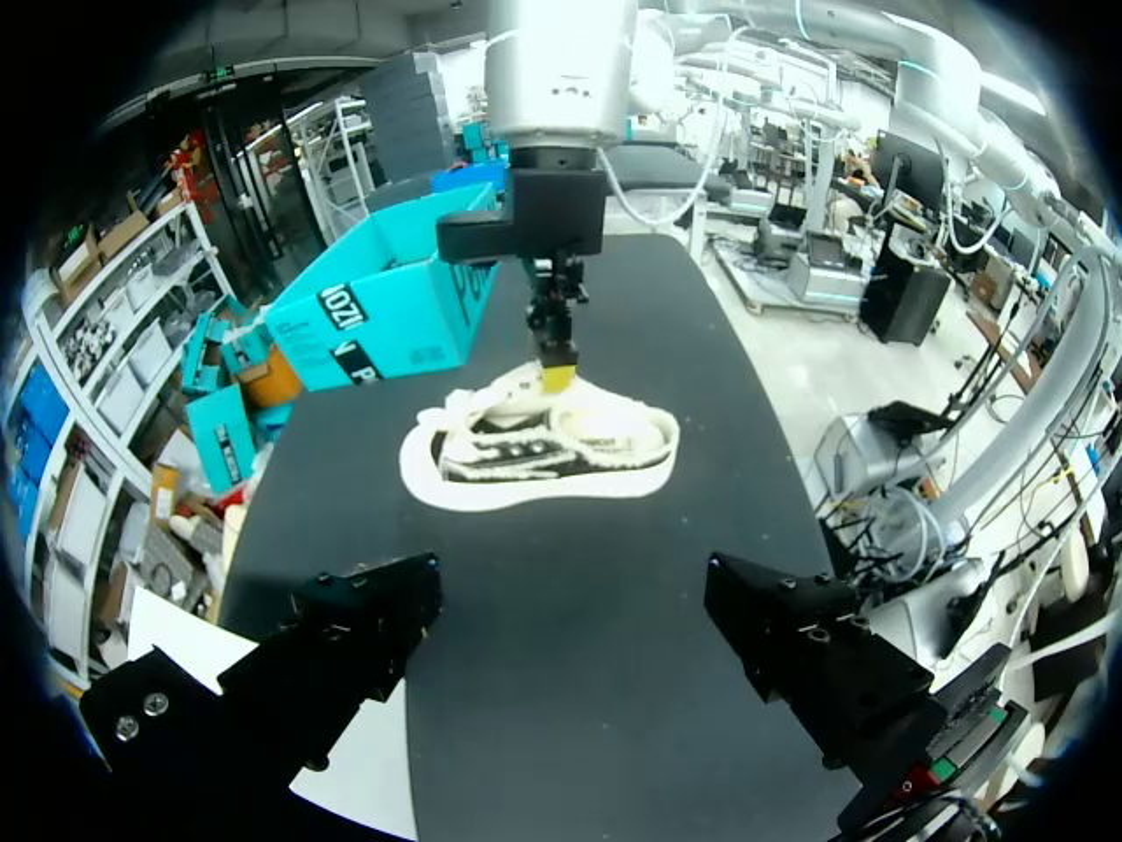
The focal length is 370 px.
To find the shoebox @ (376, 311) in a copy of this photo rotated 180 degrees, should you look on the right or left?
right
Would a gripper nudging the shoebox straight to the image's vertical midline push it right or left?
right
